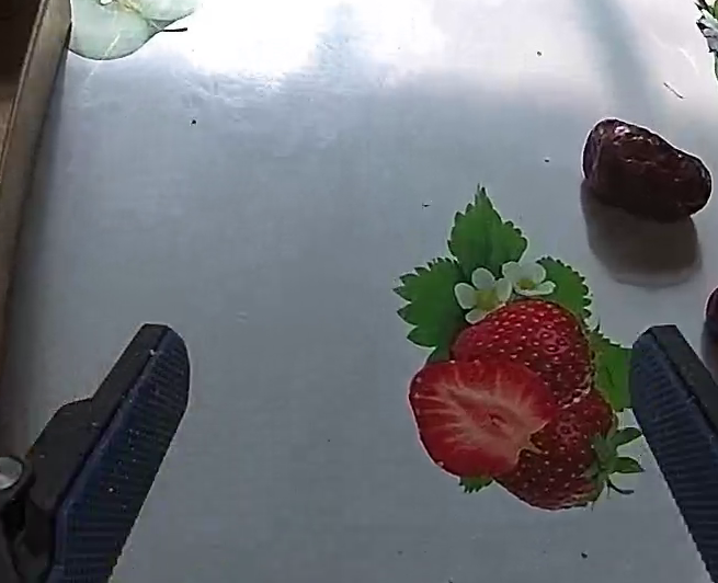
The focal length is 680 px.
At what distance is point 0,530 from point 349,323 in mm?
119

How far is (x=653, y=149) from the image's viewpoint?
0.614 ft

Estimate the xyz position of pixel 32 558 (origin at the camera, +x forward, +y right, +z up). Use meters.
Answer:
(0.073, -0.041, -0.035)

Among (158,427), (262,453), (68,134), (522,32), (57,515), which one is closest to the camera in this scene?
(57,515)

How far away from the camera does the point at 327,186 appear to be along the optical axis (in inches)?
7.69

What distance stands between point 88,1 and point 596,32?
0.194 m

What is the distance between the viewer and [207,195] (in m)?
0.189

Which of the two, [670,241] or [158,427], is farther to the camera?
[670,241]

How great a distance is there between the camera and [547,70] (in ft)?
0.739

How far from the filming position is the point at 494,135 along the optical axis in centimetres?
21.1

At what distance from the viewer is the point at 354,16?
22.2cm

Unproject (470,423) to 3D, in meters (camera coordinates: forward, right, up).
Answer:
(0.175, 0.029, -0.036)

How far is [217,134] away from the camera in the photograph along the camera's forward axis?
19.6cm

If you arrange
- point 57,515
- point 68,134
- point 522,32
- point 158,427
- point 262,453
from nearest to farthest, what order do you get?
point 57,515 → point 158,427 → point 262,453 → point 68,134 → point 522,32

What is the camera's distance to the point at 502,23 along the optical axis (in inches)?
9.08

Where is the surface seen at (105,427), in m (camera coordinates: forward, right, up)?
(0.093, -0.037, -0.021)

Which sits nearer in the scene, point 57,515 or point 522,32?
point 57,515

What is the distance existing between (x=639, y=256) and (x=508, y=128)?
2.38 inches

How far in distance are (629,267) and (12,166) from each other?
18.0 centimetres

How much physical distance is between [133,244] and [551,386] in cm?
12.2

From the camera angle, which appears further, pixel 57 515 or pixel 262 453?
pixel 262 453

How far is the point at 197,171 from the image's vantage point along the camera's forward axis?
19.1 centimetres

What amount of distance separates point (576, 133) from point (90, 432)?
184 mm
